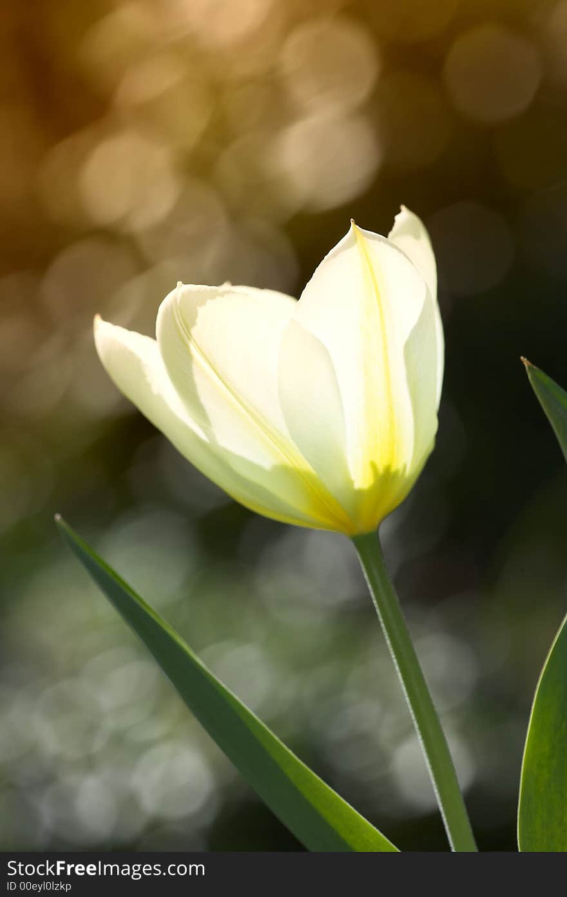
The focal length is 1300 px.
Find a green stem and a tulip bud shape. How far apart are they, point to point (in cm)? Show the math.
Green stem: at (417, 694), depth: about 23.1 cm
Tulip bud shape: at (301, 380), depth: about 25.1 cm
Offset across the image: about 6.1 cm
Depth offset = 25.1 - 23.1 = 2.0 cm
Distance = sqrt(offset across the image^2 + depth offset^2) = sqrt(6.1^2 + 2.0^2) = 6.4 cm
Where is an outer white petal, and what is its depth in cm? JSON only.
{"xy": [368, 349], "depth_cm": 25.2}
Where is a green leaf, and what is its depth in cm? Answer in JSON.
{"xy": [239, 727], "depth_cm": 23.3}
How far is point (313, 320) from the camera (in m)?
0.253
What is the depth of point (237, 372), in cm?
25.5
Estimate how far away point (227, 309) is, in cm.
25.3
